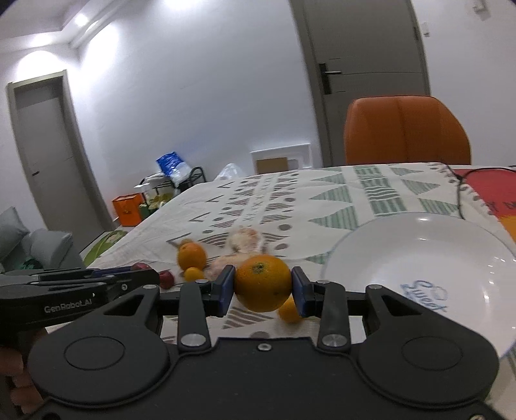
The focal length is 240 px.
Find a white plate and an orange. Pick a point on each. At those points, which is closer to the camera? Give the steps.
White plate: at (445, 263), depth ≈ 20.0 cm
Orange: at (262, 279), depth ≈ 11.5 cm
Depths: 11.5 < 20.0
Closer: orange
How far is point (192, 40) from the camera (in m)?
1.474
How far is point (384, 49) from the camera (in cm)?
120.3
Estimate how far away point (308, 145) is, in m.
1.665
